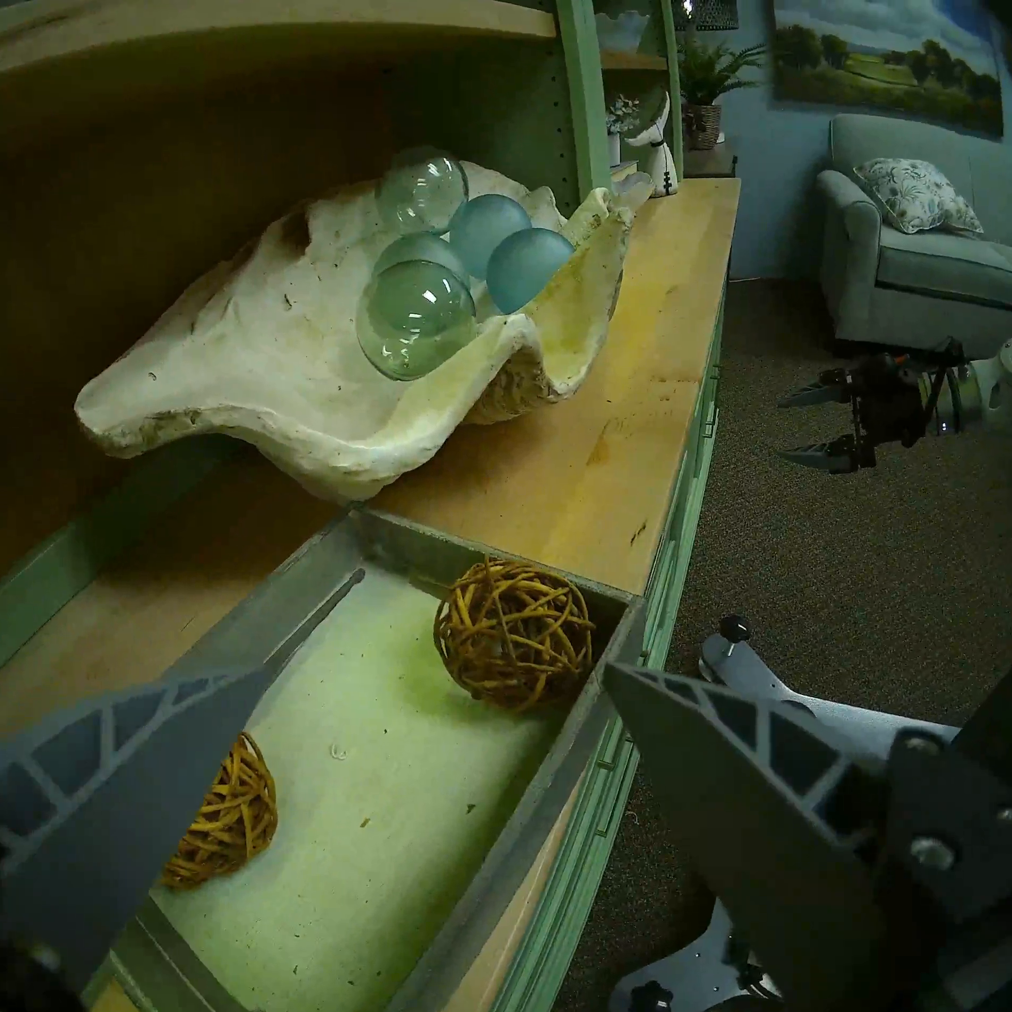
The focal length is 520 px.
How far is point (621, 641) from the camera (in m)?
0.240
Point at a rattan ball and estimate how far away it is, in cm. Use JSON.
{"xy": [512, 626], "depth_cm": 23.2}
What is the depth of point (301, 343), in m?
0.467
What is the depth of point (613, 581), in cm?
32.8
